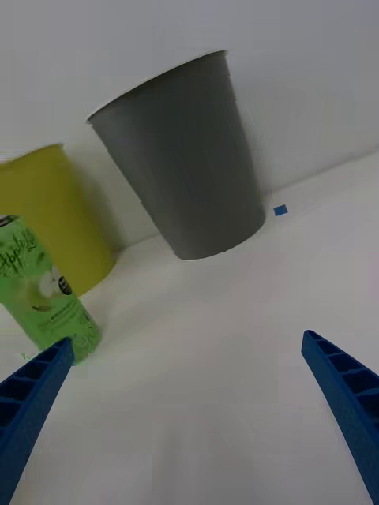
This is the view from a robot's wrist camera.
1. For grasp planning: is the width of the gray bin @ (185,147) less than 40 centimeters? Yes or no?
yes
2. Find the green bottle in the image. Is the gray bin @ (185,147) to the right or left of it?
right
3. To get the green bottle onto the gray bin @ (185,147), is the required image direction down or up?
up
